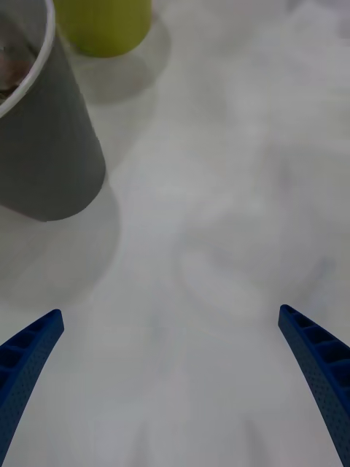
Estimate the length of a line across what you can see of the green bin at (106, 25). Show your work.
Physical span ~ 14.6 cm
Edges: (60, 28), (149, 28)
Span in pixels = 149 - 60 = 89 px
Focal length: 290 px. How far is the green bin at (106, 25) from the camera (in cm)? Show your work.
Distance from the camera = focal length * physical span / span in pixels = 290 * 14.6 / 89 = 47.6 cm
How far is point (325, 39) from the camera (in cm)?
47.0
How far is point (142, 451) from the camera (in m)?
0.336
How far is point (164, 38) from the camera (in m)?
0.489
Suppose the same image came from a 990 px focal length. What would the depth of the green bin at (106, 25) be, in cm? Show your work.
Distance from the camera = focal length * physical span / span in pixels = 990 * 14.6 / 89 = 162.4 cm
